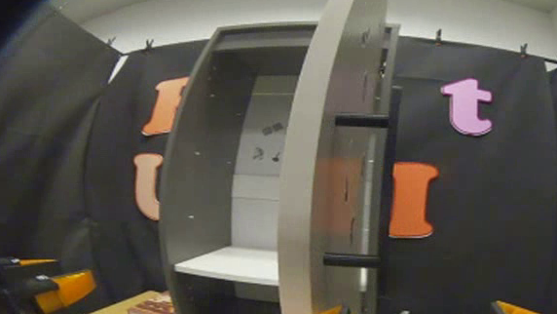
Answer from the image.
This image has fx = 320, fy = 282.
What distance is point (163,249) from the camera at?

585 mm

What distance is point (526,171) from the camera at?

857 mm

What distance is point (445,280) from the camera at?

865 mm

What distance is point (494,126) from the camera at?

950 mm

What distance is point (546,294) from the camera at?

698 mm

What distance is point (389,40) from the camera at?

589 mm

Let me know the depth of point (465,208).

905 mm

